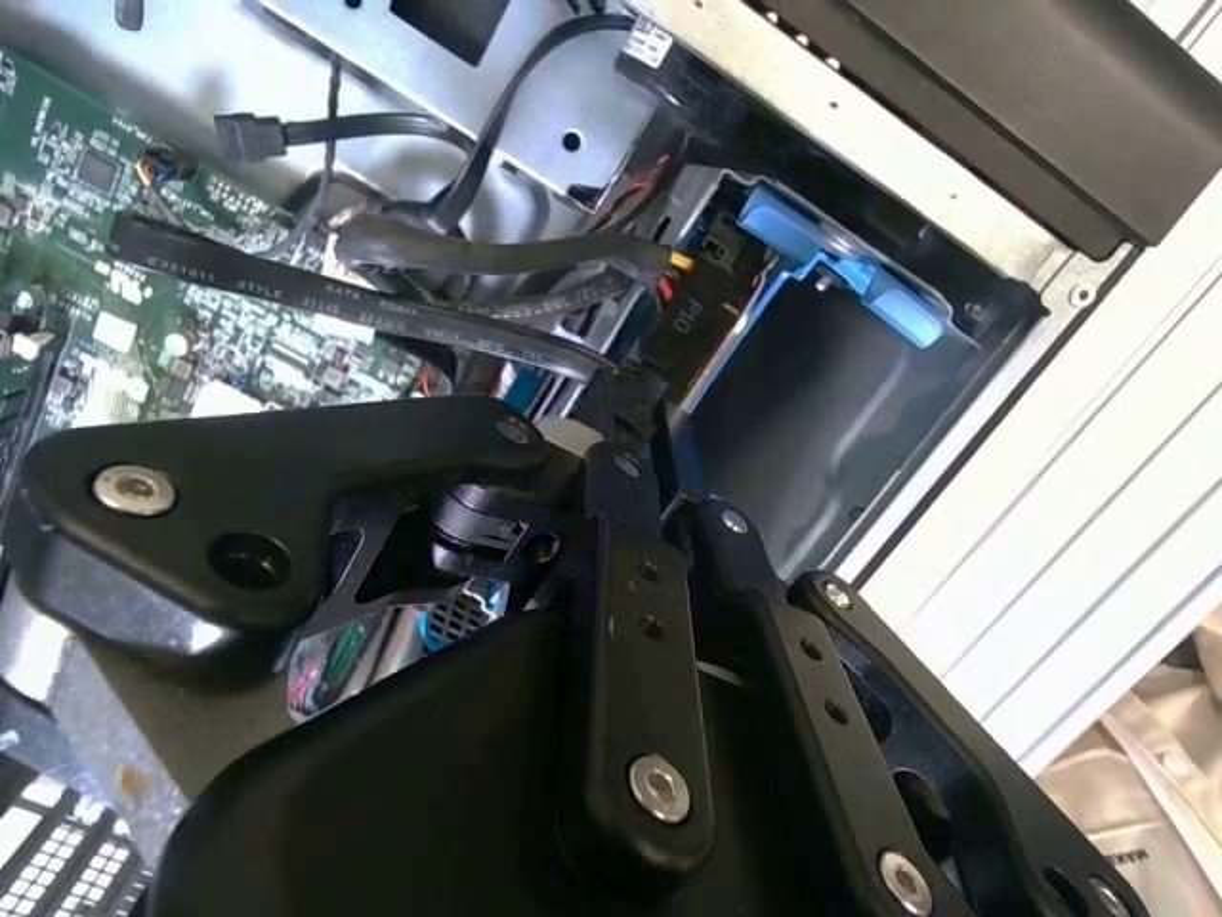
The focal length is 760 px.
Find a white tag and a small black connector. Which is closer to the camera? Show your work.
White tag: pixel (642, 42), depth ≈ 15.3 cm
Small black connector: pixel (249, 138), depth ≈ 23.4 cm
Compare the depths: 15.3 < 23.4
Closer to the camera: white tag
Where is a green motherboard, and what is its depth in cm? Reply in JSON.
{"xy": [107, 342], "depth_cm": 28.6}
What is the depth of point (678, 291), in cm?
15.0
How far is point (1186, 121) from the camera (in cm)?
13.2
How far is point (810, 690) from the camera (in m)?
0.083
